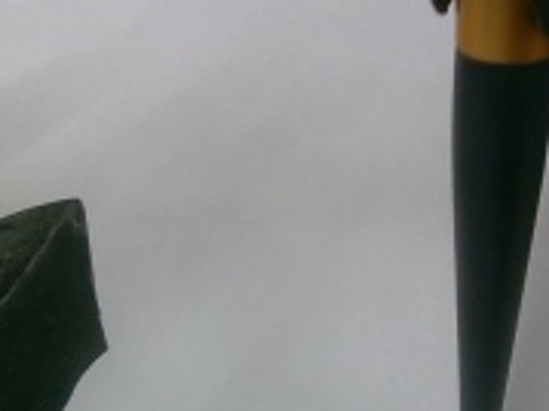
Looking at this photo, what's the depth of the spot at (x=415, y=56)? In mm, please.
414mm
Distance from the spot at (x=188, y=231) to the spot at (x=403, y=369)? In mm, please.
105mm
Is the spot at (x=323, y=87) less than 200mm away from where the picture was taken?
No
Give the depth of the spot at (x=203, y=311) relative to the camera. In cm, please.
25.3cm
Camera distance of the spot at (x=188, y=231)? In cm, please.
28.4cm
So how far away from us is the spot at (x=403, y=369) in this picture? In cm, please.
23.7cm
